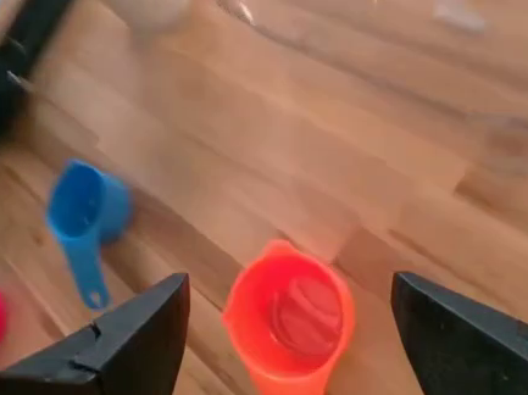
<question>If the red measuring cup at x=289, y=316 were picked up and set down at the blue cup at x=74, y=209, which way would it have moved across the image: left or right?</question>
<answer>left</answer>
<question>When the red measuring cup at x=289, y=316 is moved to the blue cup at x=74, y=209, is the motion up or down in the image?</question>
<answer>up</answer>
